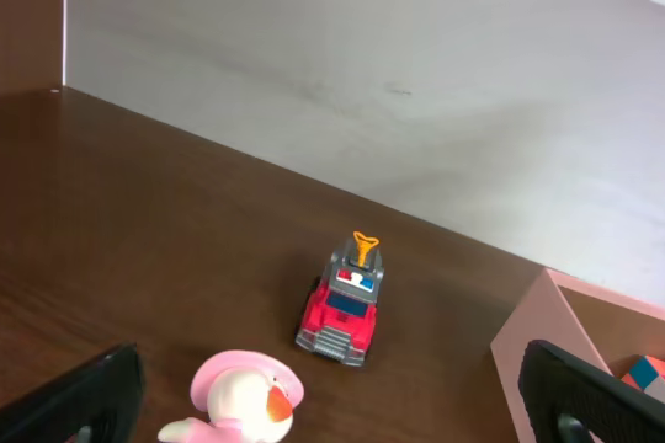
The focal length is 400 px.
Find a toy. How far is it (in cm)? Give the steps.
Pixel: (340, 313)
Opposite edges: (327, 356), (367, 238)
Size in the image = √((367 - 327)² + (356 - 238)²) = 125 px
Real size ≈ 10.7 cm
Distance from the camera = focal length · real size / size in the image = 400 · 10.7 / 125 = 34.2 cm
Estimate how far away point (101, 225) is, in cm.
38.4
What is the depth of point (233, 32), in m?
0.574
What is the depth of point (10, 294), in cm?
28.7
